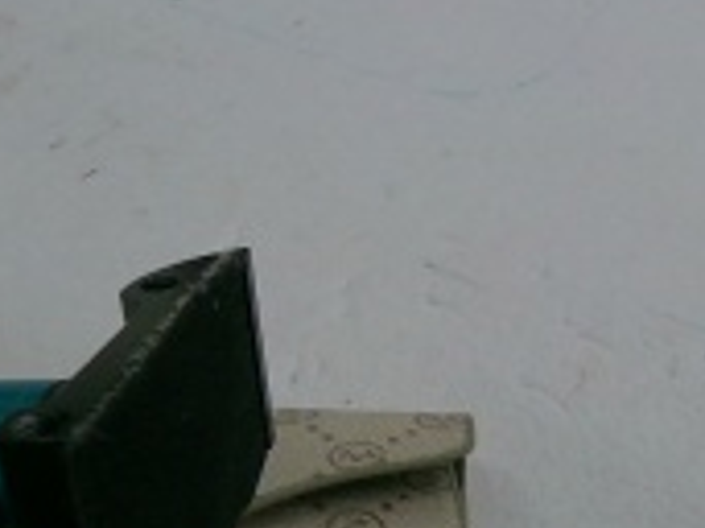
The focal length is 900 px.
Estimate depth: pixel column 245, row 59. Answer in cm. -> approx. 26.8 cm
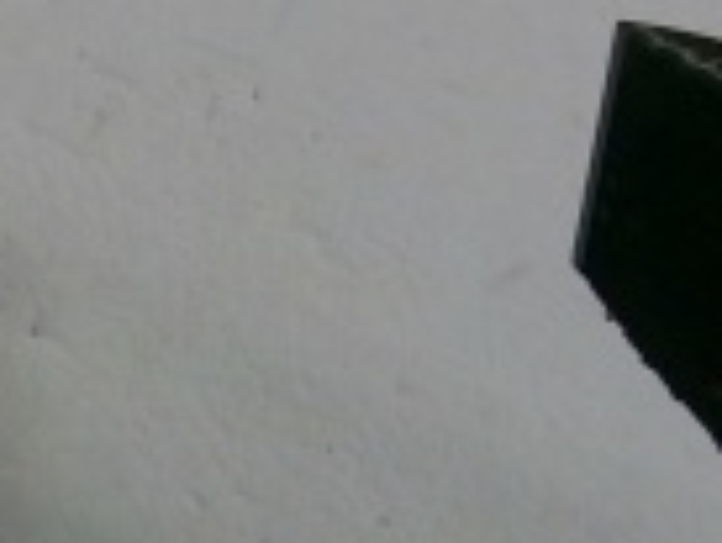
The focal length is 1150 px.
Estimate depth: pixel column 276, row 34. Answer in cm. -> approx. 21.3 cm
